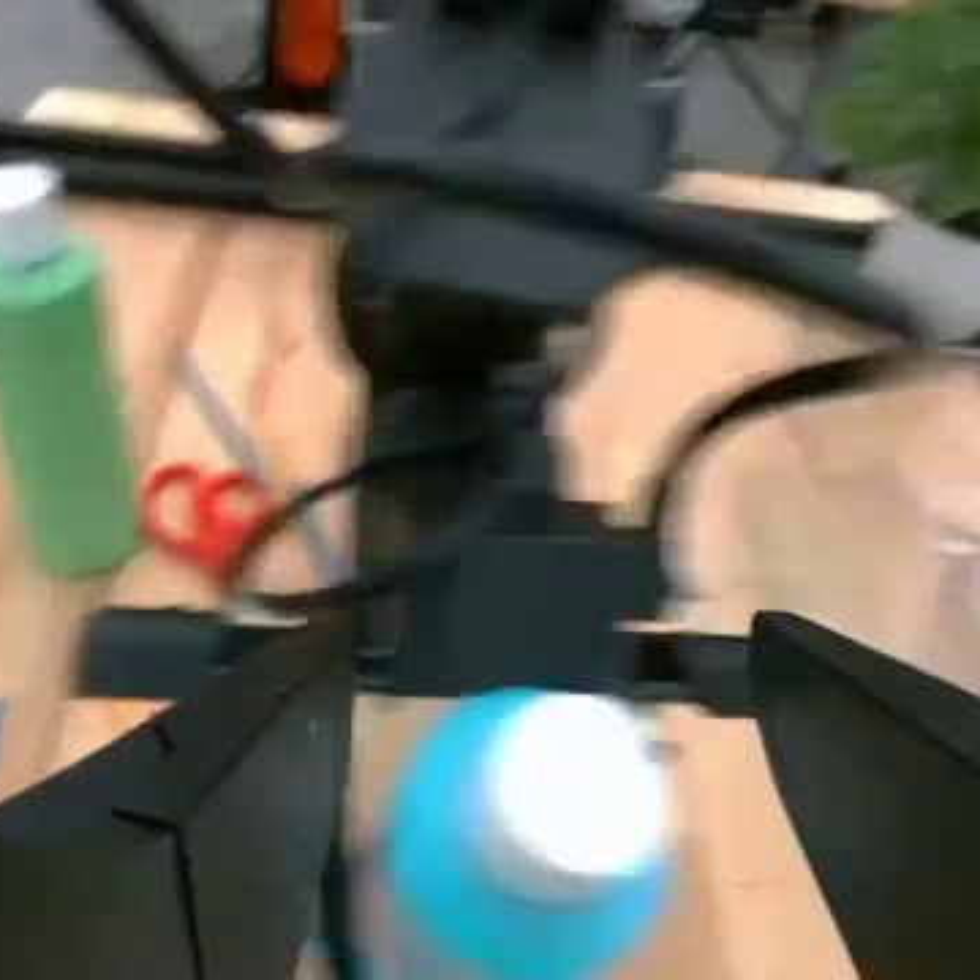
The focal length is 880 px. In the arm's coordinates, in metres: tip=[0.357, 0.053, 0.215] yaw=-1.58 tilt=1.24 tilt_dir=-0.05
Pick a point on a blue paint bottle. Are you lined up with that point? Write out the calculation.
Blue paint bottle: at (524, 888)
Where the gripper would land if lowered vertically: (515, 775)
Gap right in the image: about 0.002 m
Gap up in the image: about -0.012 m
Image right, in the arm's axes = (cos(yaw), sin(yaw)) = (cos(-1.58), sin(-1.58)) = (-0.009, -1.000)
Image up, in the arm's axes = (-sin(yaw), cos(yaw)) = (1.000, -0.009)
Move = gap right * image right + gap up * image up = 0.002 * (-0.009, -1.000) + (-0.012) * (1.000, -0.009) = (-0.012, -0.002) m
Target = tip + move = (0.357, 0.053) + (-0.012, -0.002) = (0.345, 0.051) m
Length of the move = sqrt((-0.012)^2 + (-0.002)^2) = 0.012 m
Lined up (within 0.02 m)? 0.012 < 0.02, so yes
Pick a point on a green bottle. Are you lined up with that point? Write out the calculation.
Green bottle: at (28, 273)
Where the gripper would land if lowered vertically: (515, 775)
Gap right in the image: about -0.149 m
Gap up in the image: about 0.194 m
Image right, in the arm's axes = (cos(yaw), sin(yaw)) = (cos(-1.58), sin(-1.58)) = (-0.009, -1.000)
Image up, in the arm's axes = (-sin(yaw), cos(yaw)) = (1.000, -0.009)
Move = gap right * image right + gap up * image up = -0.149 * (-0.009, -1.000) + 0.194 * (1.000, -0.009) = (0.195, 0.147) m
Target = tip + move = (0.357, 0.053) + (0.195, 0.147) = (0.552, 0.200) m
Length of the move = sqrt(0.195^2 + 0.147^2) = 0.244 m
Lined up (within 0.02 m)? 0.244 >= 0.02, so no
